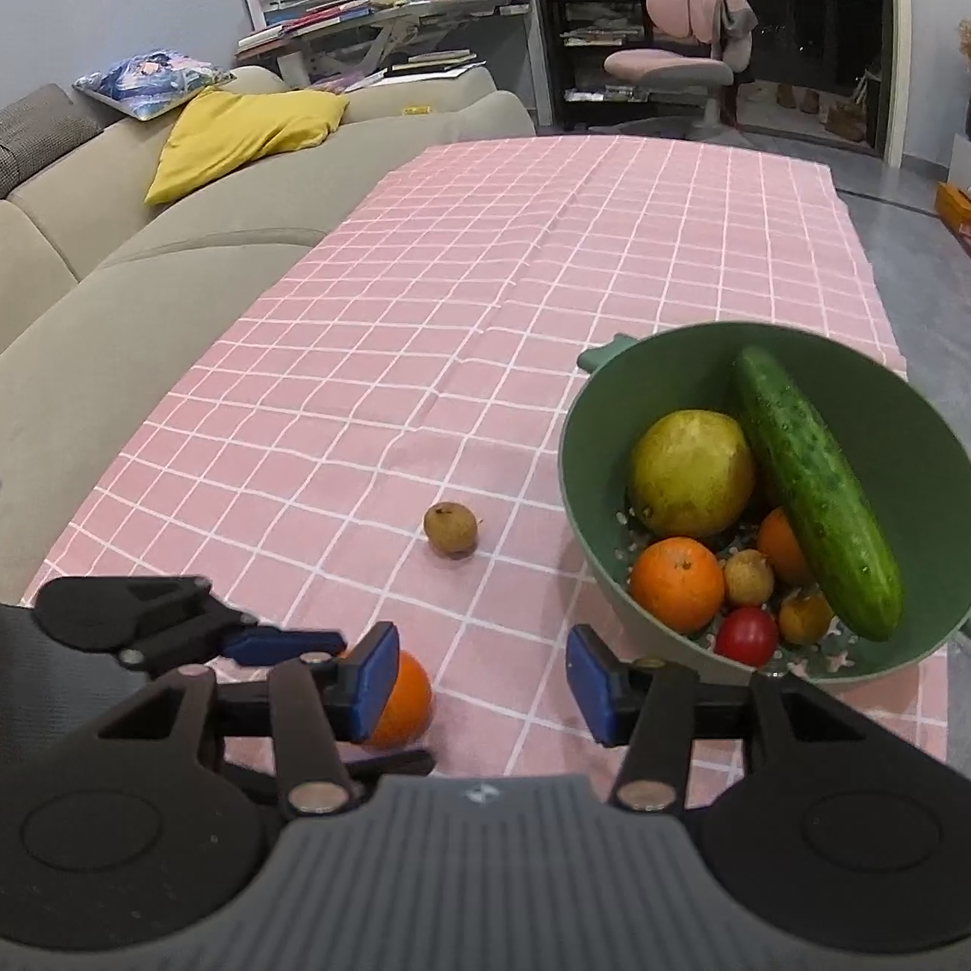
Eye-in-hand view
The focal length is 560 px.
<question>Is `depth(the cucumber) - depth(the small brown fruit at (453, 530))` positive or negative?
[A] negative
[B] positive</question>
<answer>A</answer>
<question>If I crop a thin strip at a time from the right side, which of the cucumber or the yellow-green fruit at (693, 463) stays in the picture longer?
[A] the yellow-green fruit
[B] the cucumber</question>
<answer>A</answer>
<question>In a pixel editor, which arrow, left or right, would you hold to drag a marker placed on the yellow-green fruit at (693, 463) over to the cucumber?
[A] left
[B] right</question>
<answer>B</answer>
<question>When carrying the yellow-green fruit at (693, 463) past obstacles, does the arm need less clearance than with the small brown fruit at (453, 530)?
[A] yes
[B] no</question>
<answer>B</answer>
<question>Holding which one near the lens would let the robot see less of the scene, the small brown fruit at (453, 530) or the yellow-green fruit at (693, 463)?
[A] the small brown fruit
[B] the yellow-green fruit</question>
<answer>B</answer>
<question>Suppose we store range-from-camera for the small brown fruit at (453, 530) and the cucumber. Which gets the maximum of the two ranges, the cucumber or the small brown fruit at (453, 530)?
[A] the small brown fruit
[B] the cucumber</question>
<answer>A</answer>
